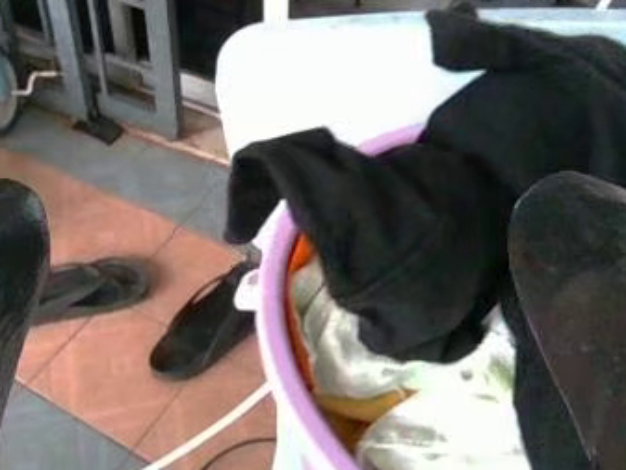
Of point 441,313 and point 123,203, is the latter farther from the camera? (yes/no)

Yes

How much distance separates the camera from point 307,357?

366mm

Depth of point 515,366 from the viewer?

312mm

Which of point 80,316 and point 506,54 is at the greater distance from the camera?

Point 80,316

